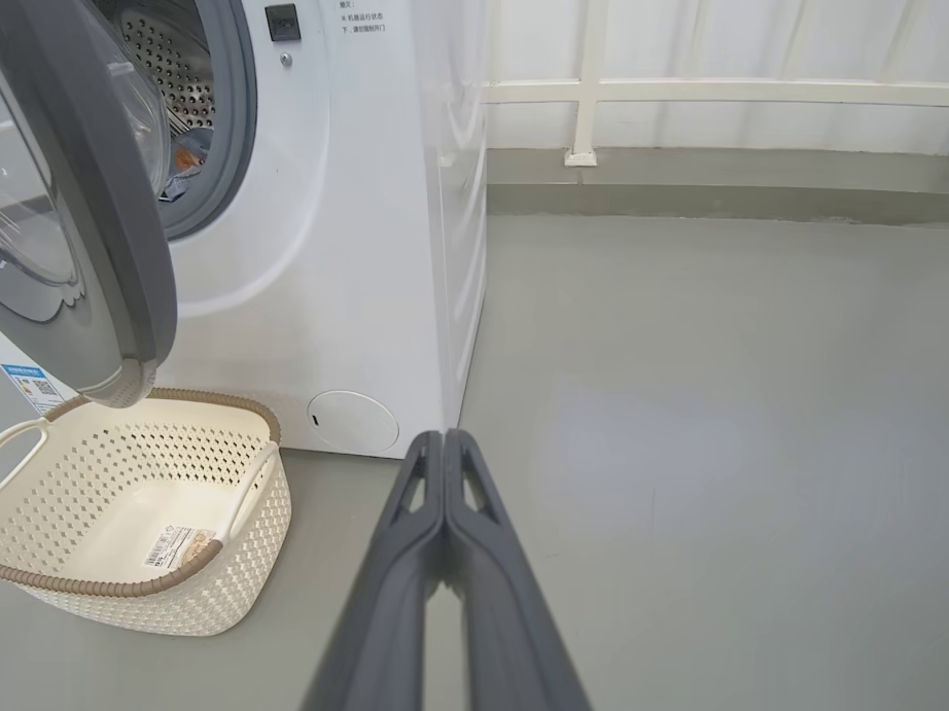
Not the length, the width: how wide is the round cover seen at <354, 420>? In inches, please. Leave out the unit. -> 4
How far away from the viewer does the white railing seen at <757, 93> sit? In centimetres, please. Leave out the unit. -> 100
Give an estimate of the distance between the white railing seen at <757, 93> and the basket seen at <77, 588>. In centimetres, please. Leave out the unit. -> 132
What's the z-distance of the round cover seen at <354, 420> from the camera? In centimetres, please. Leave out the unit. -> 56
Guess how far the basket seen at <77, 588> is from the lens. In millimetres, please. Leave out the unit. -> 372
